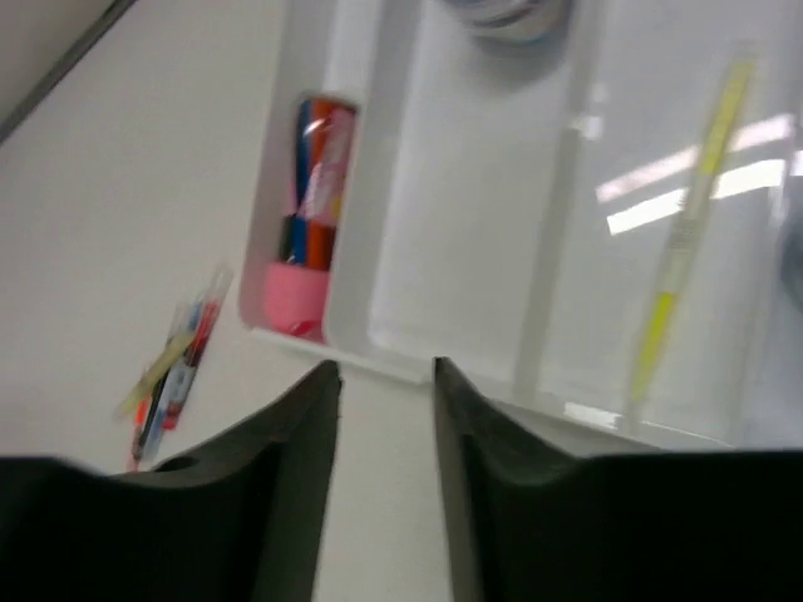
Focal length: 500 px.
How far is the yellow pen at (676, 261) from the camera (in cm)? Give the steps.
Physical size ≈ 15.1 cm
Endpoints: (626, 414), (747, 50)
Size in the image = √((747 - 626)² + (414 - 50)²) = 384 px
Distance = focal length × physical size / size in the image = 500 × 15.1 / 384 = 19.7 cm
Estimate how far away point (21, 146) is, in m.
0.588
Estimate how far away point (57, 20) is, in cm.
50.8
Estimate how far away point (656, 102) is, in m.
0.206
